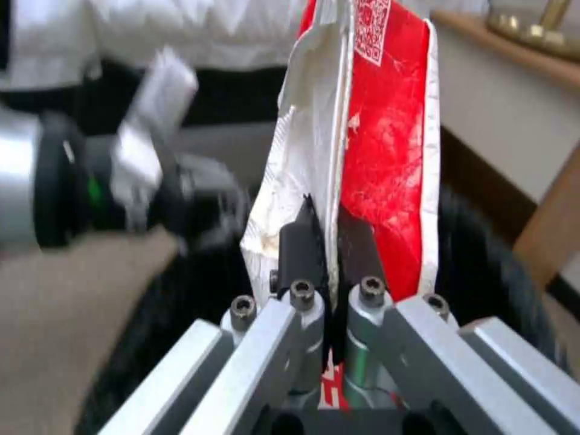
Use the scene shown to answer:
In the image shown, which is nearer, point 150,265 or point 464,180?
point 150,265

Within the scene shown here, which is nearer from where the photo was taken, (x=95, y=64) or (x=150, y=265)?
(x=95, y=64)

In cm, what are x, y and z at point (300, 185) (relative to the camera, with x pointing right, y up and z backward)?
(0.4, 1.3, -15.3)

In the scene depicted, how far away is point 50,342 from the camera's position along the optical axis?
53.5 cm

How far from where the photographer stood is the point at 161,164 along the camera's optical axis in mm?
218

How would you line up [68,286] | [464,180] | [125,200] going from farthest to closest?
[464,180] → [68,286] → [125,200]

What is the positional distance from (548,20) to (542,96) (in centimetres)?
13.5

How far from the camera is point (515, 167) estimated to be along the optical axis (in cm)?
56.9

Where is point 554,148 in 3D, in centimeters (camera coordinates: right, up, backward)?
(45.8, 9.3, -51.2)

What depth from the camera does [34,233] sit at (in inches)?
7.54

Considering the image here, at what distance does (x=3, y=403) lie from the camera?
18.43 inches

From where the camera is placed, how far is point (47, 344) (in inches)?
20.96

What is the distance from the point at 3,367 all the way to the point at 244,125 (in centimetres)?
59.0

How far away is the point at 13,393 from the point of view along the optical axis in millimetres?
479

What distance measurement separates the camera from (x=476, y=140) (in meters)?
0.63

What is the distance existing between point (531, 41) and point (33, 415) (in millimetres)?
973

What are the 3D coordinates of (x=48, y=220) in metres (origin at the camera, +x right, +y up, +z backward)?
(-0.159, -0.001, -0.189)

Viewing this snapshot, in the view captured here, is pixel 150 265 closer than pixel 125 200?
No

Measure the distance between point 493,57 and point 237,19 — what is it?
0.51m

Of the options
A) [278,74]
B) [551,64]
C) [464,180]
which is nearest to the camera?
[551,64]

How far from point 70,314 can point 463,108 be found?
2.894 ft

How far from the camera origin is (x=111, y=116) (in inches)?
24.06
